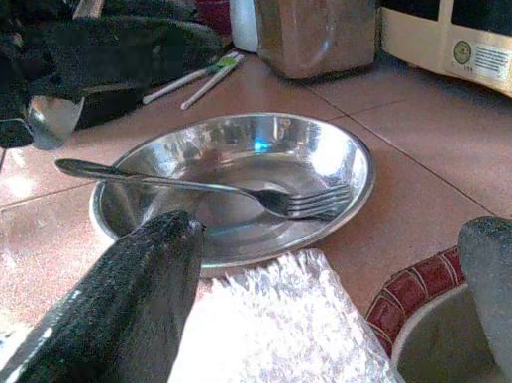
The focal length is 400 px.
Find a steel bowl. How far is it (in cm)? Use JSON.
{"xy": [286, 152], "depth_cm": 29.0}
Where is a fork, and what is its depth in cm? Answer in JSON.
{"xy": [324, 204], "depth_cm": 24.0}
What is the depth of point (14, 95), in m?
0.15
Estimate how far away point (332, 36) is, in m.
0.38
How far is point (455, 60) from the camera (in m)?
0.34
